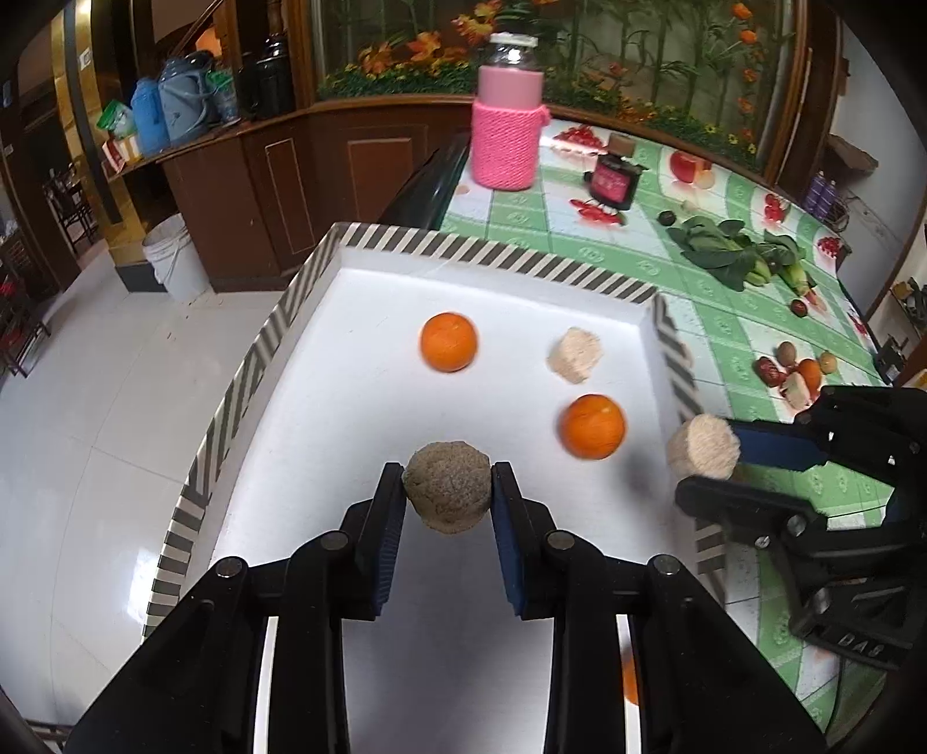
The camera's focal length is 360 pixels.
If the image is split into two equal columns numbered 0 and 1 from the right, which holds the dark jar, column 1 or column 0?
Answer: column 0
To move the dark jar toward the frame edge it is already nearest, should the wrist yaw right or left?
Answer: left
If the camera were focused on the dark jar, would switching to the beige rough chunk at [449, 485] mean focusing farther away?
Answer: no
